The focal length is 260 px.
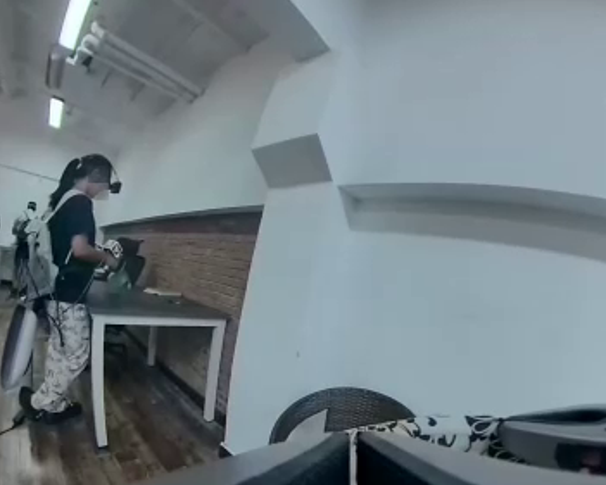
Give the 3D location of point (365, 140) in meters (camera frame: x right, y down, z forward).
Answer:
(0.254, -0.445, 1.099)

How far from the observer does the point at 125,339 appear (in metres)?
2.793

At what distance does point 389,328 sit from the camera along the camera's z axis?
3.131 feet

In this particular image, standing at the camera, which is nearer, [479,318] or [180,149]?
[479,318]

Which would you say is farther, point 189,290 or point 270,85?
point 189,290

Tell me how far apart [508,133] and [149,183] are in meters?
3.398

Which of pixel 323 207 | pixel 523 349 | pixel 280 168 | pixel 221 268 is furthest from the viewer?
pixel 221 268

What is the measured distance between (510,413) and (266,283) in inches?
44.26

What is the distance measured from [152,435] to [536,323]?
6.566 ft

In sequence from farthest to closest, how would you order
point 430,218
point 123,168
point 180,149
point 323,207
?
point 123,168 > point 180,149 > point 323,207 > point 430,218

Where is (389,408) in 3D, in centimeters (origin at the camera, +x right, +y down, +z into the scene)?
(31.0, 61.1, 79.9)

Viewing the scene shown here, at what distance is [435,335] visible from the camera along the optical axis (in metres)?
0.834

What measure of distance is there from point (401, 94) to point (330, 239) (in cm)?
71.2

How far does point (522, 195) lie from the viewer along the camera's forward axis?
2.301 feet

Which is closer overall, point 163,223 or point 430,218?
point 430,218

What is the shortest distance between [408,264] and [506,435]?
0.897 meters

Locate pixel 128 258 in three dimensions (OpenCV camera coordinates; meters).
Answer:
(-1.694, 0.088, 2.381)

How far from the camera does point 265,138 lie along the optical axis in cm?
124.0

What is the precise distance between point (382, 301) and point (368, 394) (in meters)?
0.383

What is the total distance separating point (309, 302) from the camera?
3.365ft

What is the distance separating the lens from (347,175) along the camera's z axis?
110.1 centimetres

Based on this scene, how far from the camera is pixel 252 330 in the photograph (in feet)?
3.884

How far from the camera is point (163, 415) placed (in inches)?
57.34
